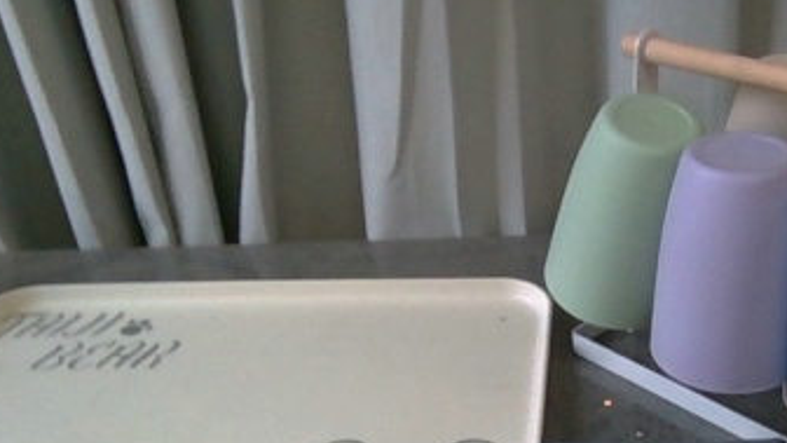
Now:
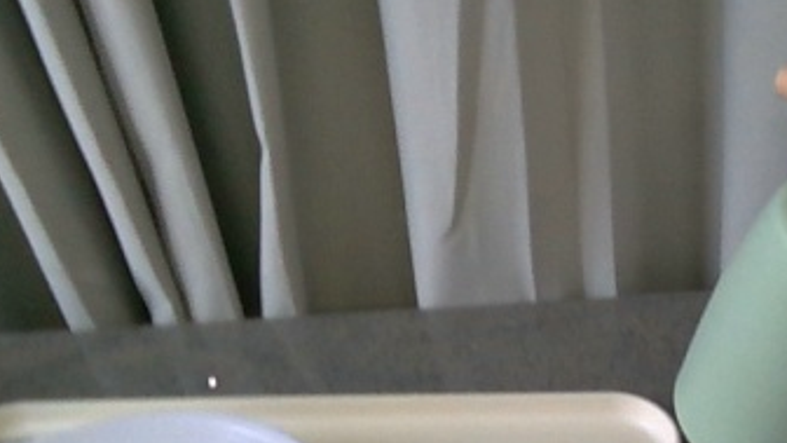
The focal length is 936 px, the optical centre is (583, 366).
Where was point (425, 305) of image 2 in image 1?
[372, 238]
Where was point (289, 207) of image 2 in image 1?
[266, 150]
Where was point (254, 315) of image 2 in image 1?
[232, 241]
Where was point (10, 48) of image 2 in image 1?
[56, 13]
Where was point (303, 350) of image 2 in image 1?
[271, 265]
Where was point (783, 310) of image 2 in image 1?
[606, 182]
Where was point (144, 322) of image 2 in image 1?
[141, 245]
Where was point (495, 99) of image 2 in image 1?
[429, 67]
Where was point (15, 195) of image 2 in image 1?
[47, 132]
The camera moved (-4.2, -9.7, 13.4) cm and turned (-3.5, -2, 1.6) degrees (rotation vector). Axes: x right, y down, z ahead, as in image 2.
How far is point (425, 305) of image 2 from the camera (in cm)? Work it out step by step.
Same point in image 1: (372, 238)
Lens distortion: small
Corrected for the turn = (372, 238) rotated by (3.5, 2, -1.6) degrees = (400, 186)
Disparity in y = 186 - 305 = -119 px
Pixels from centre = 186 - 366 = -180 px
Depth = (focal length * move down - pixels from centre * move ahead) / disparity = (936 * (-9.7) - (-180) * 13.4) / (-119) = (-9079.2 - (-2412)) / (-119) = -6667.2 / (-119) = 56.0 cm
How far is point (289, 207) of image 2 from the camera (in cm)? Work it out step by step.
Same point in image 1: (266, 150)
Lens distortion: small
Corrected for the turn = (266, 150) rotated by (3.5, 2, -1.6) degrees = (291, 100)
Disparity in y = 100 - 207 = -107 px
Pixels from centre = 100 - 366 = -266 px
Depth = (focal length * move down - pixels from centre * move ahead) / disparity = (936 * (-9.7) - (-266) * 13.4) / (-107) = (-9079.2 - (-3564.4)) / (-107) = -5514.8 / (-107) = 51.5 cm
